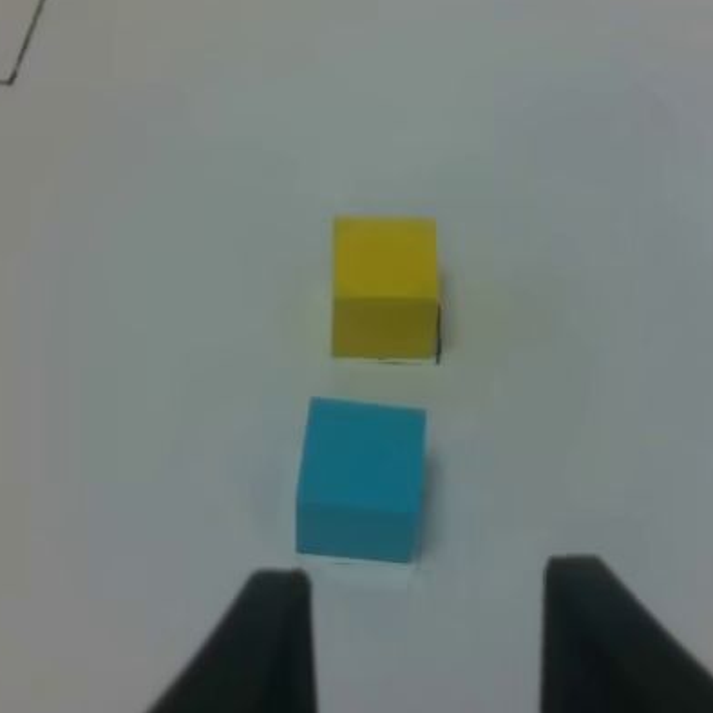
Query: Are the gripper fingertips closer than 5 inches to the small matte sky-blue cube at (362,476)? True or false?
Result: False.
